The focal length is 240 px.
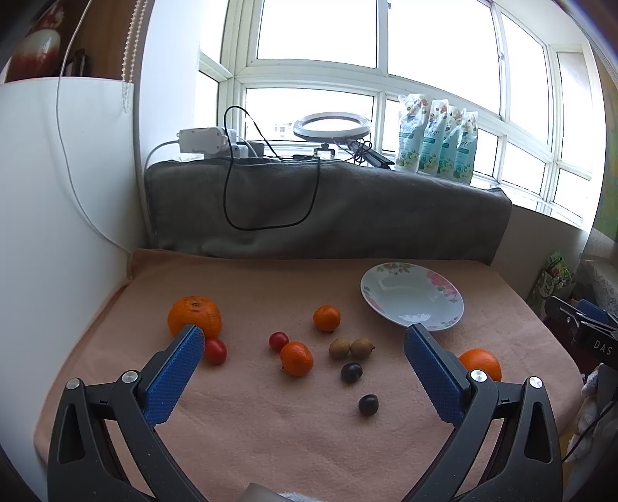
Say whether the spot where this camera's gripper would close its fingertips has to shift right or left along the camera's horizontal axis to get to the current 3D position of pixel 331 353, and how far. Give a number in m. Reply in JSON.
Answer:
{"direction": "right", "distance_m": 0.033}

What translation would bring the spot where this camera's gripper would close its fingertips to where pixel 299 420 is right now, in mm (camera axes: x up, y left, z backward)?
(-130, 5, -67)

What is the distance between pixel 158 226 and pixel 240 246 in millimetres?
186

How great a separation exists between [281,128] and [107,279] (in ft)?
3.391

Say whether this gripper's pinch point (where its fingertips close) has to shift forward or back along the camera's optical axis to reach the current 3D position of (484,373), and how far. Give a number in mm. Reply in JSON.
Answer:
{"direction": "back", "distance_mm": 71}

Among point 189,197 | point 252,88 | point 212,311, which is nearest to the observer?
point 212,311

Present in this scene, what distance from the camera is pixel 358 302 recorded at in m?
0.372

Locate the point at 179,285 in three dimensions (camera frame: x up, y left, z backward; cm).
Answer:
(-5.1, 21.9, -37.4)

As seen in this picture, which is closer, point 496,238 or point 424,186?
point 424,186

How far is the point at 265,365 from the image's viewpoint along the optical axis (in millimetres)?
260

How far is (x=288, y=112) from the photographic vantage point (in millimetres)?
1016

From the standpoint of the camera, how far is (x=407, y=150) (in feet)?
1.766

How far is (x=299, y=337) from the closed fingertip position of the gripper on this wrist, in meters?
0.188

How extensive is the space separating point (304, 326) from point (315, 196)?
21.7cm

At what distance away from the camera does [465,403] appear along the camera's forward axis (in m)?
0.053

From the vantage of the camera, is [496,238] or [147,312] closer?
[147,312]

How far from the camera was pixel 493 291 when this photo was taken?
392 mm

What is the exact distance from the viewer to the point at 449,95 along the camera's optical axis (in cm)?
88.9

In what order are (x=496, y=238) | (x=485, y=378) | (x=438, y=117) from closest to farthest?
(x=485, y=378) < (x=496, y=238) < (x=438, y=117)

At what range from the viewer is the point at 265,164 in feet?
1.195

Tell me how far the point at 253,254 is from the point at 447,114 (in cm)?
60.9

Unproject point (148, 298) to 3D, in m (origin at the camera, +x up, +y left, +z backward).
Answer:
(-0.071, 0.264, -0.334)

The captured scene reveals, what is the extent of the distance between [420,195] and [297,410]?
407 mm

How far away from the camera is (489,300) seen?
0.366 m

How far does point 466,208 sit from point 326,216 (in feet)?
1.021

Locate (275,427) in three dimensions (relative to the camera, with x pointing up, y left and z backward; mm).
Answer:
(-168, 29, -188)
